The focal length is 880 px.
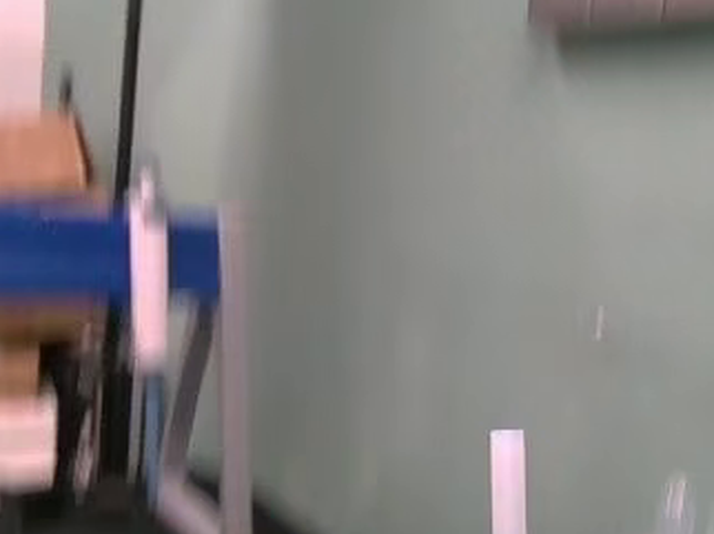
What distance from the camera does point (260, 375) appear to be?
1438 mm

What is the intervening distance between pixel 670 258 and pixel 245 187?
2.835 ft

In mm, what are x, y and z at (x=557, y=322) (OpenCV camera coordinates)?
(211, 58, 899)

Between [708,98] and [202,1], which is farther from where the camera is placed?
[202,1]

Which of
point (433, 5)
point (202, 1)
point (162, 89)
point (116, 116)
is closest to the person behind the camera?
point (433, 5)

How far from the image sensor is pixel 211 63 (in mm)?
1608

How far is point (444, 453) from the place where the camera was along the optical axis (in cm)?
104.8

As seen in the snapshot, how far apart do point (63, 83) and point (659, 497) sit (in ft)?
6.983

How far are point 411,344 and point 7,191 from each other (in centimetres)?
98.4

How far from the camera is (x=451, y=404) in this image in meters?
1.041

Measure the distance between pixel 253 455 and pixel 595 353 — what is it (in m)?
0.760

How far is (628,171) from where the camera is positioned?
0.823 metres

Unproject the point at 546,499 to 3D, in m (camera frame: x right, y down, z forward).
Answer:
(0.201, 0.248, 0.907)

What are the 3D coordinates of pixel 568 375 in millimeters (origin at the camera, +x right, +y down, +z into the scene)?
(219, 112, 882)

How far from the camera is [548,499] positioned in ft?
2.965

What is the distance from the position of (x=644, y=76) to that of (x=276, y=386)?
79.9 cm

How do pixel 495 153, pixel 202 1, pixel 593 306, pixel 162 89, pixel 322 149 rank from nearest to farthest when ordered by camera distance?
1. pixel 593 306
2. pixel 495 153
3. pixel 322 149
4. pixel 202 1
5. pixel 162 89

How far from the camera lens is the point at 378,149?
1.175 m

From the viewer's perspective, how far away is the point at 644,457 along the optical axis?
0.801 m

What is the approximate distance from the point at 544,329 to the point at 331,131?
0.501 m

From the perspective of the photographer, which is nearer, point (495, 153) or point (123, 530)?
point (123, 530)

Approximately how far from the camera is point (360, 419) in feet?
3.941

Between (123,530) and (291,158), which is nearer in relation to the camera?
(123,530)
